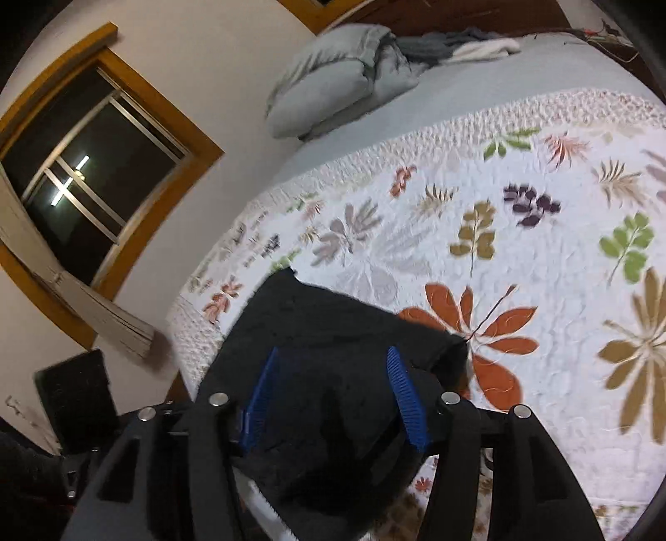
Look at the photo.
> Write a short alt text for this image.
A gripper with blue-lined fingers reaches toward a dark cloth on a bed with a leaf-patterned cover.
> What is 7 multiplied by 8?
7 multiplied by 8 is 56.
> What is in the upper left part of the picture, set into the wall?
It is a window with a wooden frame.
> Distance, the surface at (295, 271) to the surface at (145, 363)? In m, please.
approximately 1.590 meters
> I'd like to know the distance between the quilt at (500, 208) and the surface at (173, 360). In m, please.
approximately 1.923 meters
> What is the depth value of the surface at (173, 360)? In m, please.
approximately 1.499 meters
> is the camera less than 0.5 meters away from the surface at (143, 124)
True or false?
false
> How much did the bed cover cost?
Can't tell from the photo.
